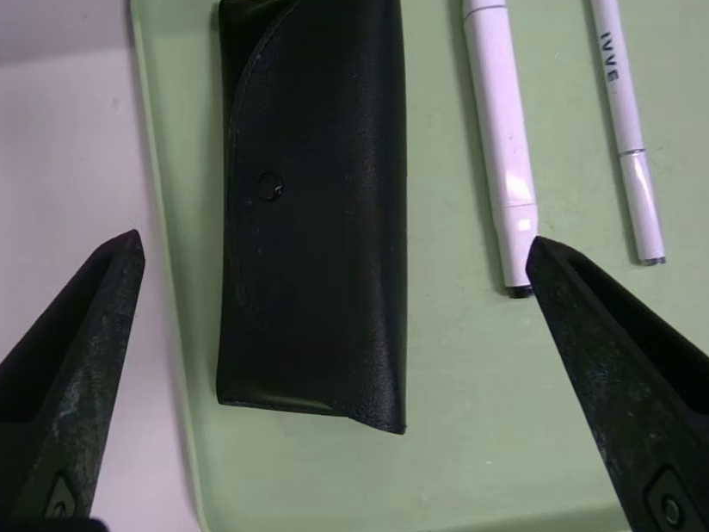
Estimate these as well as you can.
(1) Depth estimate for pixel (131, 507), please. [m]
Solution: About 0.215m.
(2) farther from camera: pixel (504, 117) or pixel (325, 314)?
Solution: Pixel (504, 117).
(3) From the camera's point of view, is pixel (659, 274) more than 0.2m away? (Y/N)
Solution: Y.
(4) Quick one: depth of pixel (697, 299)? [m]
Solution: About 0.249m.
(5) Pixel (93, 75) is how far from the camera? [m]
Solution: About 0.222m.
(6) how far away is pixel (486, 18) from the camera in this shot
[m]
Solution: About 0.228m.
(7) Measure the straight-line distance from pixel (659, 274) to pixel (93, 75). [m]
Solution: About 0.252m.
